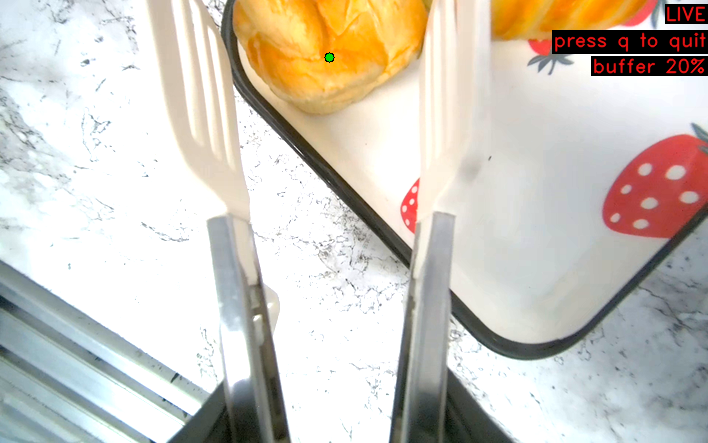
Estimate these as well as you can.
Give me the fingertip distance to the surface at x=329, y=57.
11.7 centimeters

